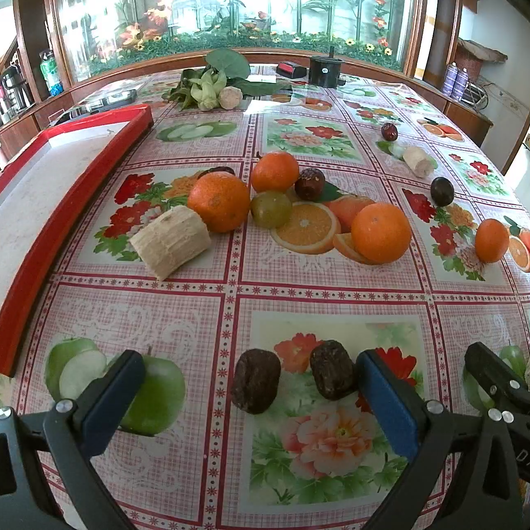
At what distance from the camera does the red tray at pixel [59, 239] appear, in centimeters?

13.8 cm

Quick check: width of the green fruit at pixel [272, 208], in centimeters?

2.5 cm

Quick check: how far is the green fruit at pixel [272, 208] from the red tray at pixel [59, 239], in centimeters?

14.6 cm

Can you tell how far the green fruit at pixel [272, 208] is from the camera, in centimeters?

14.3 cm

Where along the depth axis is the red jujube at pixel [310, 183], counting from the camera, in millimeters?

158 mm

